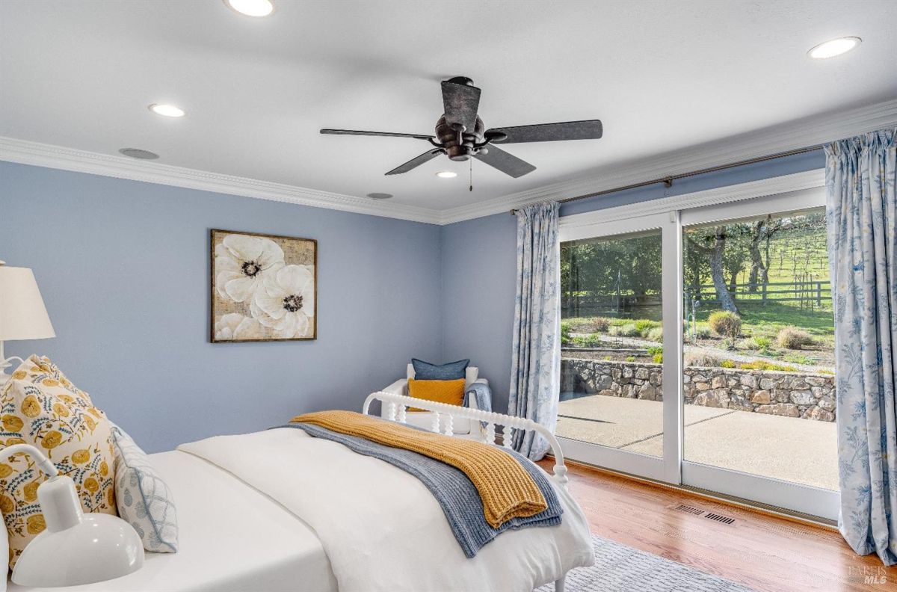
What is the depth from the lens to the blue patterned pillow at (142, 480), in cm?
154.2
